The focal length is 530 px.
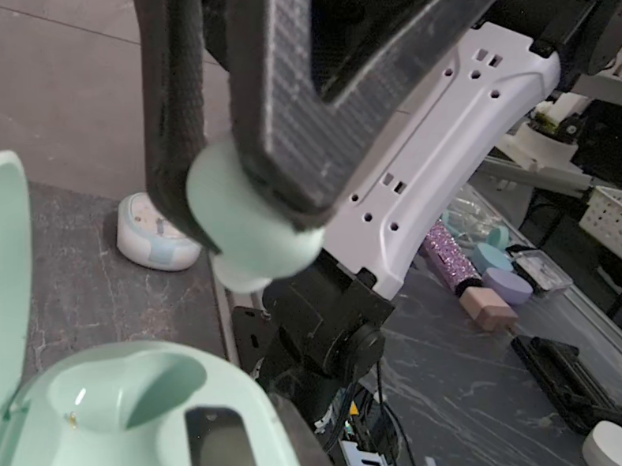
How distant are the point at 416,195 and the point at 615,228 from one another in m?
0.98

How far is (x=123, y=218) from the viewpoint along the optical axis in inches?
22.17

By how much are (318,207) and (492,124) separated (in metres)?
0.36

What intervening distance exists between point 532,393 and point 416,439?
193 millimetres

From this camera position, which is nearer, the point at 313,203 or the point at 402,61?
the point at 313,203

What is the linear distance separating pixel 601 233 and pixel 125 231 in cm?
102.5

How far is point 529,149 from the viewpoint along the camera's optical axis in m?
1.36

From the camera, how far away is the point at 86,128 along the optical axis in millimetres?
631

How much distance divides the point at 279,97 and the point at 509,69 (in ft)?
1.23

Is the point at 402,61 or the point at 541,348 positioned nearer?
the point at 402,61

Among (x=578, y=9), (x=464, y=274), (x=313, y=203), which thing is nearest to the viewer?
(x=313, y=203)

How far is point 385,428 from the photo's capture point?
0.55m

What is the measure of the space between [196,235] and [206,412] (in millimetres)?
23

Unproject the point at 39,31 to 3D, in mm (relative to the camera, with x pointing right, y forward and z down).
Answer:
(-316, 549, -221)

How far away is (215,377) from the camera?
8.3 centimetres

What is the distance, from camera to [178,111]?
3.26 inches

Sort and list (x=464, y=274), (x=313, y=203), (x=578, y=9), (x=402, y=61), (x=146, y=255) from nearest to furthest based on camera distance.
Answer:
(x=313, y=203), (x=402, y=61), (x=578, y=9), (x=146, y=255), (x=464, y=274)

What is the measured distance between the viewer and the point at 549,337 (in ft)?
2.65

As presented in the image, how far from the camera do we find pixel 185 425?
0.07 meters

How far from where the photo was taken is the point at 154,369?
0.277 feet

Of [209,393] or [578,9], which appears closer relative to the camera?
[209,393]

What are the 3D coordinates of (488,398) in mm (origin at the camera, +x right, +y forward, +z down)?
(164, 651, 150)

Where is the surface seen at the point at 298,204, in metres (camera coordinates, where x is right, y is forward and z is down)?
(-0.002, 0.074, -0.004)
